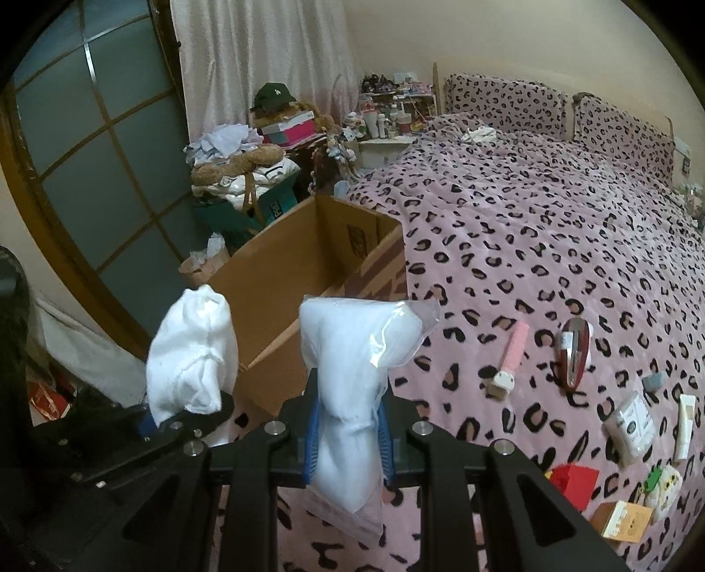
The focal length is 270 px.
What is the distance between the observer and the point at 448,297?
0.398m

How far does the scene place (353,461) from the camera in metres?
0.094

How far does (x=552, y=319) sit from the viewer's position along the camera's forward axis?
1.058 ft

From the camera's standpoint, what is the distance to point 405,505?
231 mm

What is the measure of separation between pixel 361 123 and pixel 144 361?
5.948 feet

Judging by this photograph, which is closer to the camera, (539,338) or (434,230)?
(539,338)

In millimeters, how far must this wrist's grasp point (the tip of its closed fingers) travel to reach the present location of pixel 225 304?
76

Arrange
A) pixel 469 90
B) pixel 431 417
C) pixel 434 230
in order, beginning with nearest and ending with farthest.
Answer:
pixel 431 417, pixel 434 230, pixel 469 90

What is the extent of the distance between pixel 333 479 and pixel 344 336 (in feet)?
0.199

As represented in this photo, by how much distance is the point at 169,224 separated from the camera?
1085mm

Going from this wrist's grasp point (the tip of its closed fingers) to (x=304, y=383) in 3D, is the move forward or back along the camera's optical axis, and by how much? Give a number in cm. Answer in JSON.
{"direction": "forward", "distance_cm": 15.3}

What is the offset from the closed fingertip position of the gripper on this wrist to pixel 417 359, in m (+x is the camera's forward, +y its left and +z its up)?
(0.217, -0.092, -0.037)

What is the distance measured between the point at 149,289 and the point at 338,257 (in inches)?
47.12

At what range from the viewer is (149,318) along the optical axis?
44.58 inches

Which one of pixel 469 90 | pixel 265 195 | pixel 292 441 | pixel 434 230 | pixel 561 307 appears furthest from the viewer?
pixel 469 90

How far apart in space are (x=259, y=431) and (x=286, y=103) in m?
1.401

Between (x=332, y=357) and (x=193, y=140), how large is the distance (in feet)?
4.196

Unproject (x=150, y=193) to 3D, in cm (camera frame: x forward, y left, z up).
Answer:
(94.4, 91.7, 51.8)

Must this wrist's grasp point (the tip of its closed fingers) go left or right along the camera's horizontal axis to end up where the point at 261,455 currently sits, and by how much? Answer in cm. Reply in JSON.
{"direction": "left", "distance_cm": 2.5}

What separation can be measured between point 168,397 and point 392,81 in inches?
81.91

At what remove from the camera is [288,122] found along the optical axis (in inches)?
41.64

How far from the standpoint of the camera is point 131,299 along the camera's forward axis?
3.366ft

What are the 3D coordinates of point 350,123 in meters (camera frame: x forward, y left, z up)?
(1.443, -0.027, 1.145)

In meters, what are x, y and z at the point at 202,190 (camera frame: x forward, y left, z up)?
(0.919, 0.585, 0.462)

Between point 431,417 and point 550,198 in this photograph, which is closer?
point 431,417

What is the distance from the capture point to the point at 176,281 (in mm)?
1215

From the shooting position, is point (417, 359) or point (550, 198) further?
point (550, 198)
